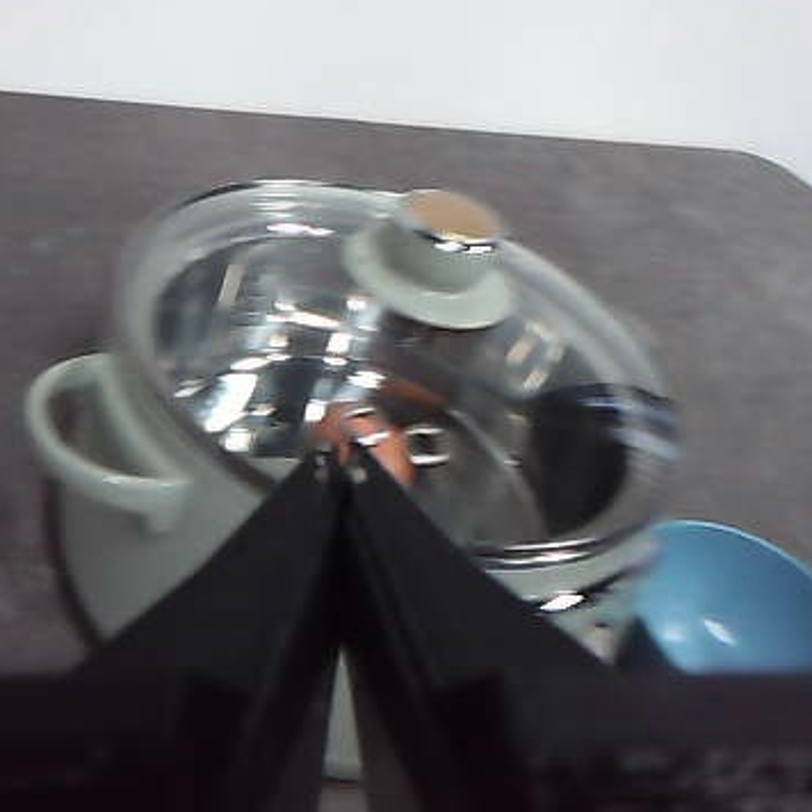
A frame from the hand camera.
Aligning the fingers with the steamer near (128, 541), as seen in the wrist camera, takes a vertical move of 147 mm down.
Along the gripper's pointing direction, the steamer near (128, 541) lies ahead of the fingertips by 192 mm.
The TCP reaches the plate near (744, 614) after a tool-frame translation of 195 mm to the right, 260 mm down and 294 mm forward.
